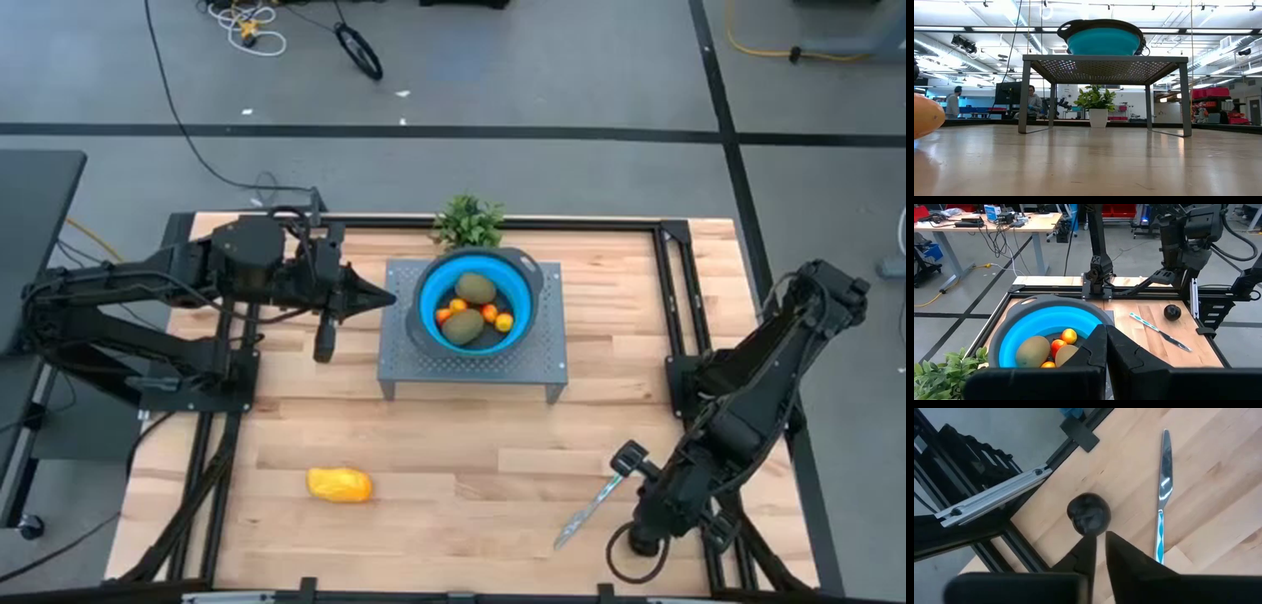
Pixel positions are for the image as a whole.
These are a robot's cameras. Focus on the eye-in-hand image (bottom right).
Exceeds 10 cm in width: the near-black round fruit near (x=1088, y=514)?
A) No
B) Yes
A
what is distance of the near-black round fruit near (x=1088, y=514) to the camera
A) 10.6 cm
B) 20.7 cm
B
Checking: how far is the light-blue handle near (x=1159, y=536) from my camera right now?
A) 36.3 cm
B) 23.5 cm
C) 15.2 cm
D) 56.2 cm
B
